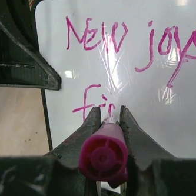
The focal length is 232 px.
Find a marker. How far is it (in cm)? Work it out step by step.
Pixel: (103, 158)
Edge pixels: (80, 152), (127, 152)
Apparent span = 127 - 80 = 47 px
Actual span ≈ 1.4 cm
Depth = focal length · actual span / apparent span = 232 · 1.4 / 47 = 6.9 cm
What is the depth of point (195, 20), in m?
0.167
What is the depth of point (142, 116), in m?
0.207
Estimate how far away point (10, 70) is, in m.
0.256
